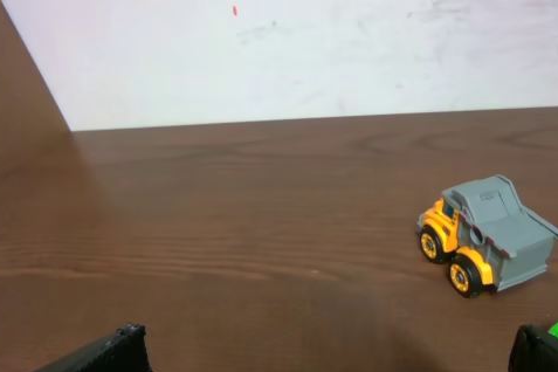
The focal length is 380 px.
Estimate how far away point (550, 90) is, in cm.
54.7
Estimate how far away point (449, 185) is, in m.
0.43
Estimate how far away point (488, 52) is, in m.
0.53
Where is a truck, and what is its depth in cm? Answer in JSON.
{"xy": [486, 235], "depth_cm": 26.6}
